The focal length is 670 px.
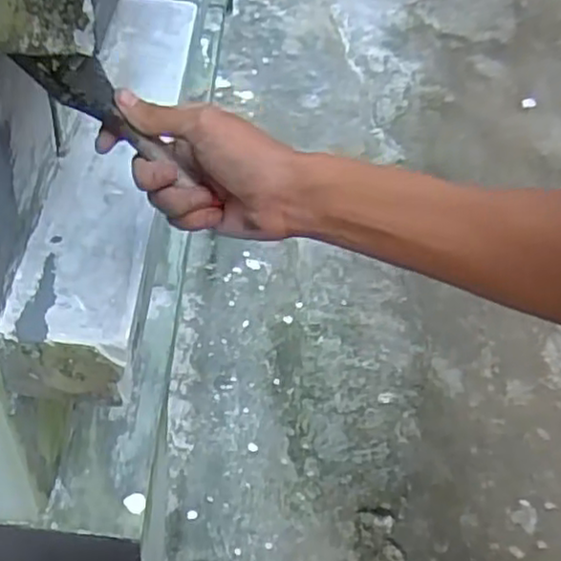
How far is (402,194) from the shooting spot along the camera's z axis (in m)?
0.436

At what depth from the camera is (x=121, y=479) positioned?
672 millimetres

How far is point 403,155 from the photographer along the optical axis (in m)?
2.246

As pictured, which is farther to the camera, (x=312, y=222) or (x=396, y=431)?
(x=396, y=431)

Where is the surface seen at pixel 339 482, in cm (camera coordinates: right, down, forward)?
(11.6, 40.8, 133.5)

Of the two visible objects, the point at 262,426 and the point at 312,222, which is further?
the point at 262,426

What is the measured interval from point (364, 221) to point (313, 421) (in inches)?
41.01

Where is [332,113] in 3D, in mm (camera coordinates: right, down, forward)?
(158, -544, 2346)

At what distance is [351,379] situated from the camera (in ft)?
4.986

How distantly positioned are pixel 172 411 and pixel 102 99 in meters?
1.008

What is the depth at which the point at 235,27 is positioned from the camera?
259.6 centimetres

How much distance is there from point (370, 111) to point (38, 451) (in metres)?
1.992

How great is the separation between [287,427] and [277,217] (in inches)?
40.22

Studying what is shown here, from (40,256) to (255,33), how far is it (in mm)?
2320

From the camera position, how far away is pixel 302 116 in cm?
229.9

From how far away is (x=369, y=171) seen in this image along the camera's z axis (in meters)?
0.435

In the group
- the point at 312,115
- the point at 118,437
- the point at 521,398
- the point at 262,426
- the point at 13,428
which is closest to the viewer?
the point at 13,428

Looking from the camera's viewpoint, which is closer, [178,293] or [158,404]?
[158,404]

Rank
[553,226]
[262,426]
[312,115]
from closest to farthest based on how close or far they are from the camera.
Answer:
[553,226], [262,426], [312,115]

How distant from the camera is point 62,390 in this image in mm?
490

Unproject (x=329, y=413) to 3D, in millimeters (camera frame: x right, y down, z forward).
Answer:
(101, 290, 1445)

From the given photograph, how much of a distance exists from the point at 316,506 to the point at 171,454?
301mm

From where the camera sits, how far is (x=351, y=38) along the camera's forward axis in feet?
9.002
